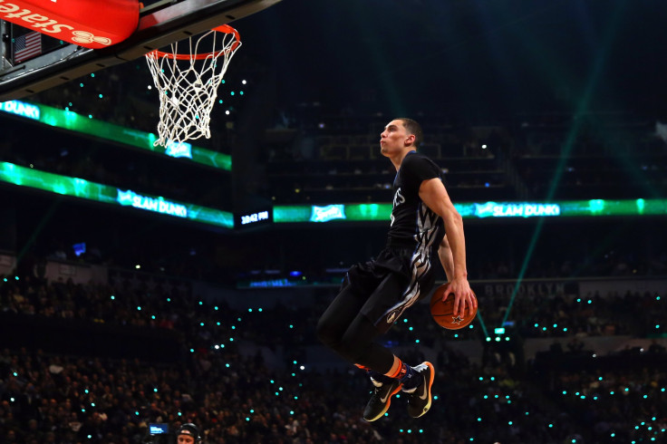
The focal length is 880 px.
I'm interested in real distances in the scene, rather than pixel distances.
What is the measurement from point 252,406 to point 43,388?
6775 millimetres

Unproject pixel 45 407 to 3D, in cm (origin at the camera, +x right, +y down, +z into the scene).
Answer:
(-630, 406, 1939)

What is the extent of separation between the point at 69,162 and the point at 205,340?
7.95 meters

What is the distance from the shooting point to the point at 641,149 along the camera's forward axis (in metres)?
38.7

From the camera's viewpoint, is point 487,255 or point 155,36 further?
point 487,255

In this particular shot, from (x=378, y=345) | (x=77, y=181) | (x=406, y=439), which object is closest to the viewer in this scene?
(x=378, y=345)

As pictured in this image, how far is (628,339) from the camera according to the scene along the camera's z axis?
33.7m

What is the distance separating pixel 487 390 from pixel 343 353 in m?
23.3

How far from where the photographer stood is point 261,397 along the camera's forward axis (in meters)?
26.9

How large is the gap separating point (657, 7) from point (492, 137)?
8373 mm

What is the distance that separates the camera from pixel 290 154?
37.6 metres

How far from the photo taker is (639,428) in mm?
26625

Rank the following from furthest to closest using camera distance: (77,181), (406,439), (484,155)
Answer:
(484,155) → (77,181) → (406,439)

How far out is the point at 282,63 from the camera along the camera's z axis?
128ft

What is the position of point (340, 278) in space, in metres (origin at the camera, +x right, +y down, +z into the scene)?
(0.29, 2.41, 37.69)

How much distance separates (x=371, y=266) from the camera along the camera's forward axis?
679 cm

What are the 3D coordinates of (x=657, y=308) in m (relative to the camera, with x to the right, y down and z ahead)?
(12.44, 3.32, 33.97)

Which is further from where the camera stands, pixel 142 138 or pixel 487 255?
pixel 487 255

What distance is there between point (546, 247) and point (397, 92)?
9.64m

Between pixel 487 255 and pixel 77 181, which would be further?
pixel 487 255

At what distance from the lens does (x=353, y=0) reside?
33.7 m

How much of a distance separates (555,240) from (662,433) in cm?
1386

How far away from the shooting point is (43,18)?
7.02 m
